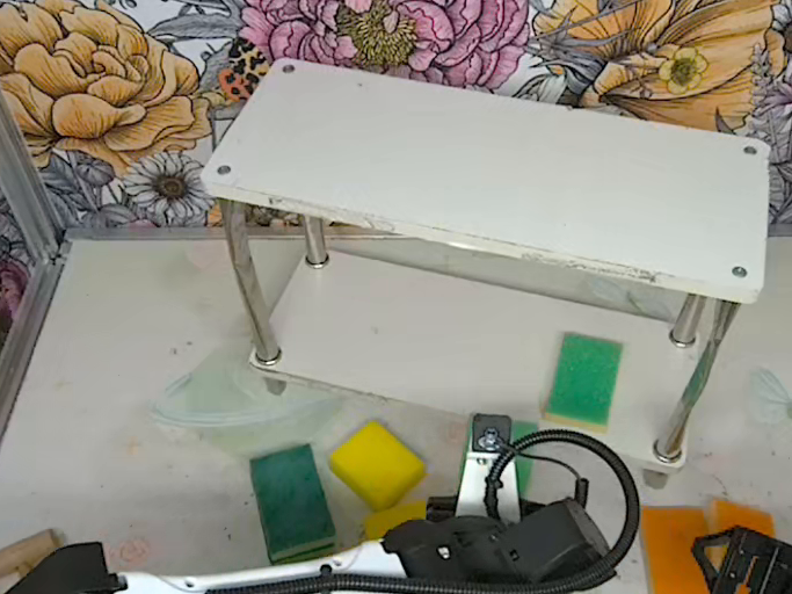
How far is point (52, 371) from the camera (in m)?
1.105
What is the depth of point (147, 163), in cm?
119.7
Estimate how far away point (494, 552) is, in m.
0.613
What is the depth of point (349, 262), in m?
1.130
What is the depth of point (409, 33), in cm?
105.3
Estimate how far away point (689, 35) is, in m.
1.056
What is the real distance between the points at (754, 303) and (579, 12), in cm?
47.2
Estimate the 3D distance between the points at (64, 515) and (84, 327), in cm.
27.8
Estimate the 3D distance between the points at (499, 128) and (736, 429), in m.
0.475
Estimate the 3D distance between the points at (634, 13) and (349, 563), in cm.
76.4
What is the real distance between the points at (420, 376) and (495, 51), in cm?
40.6
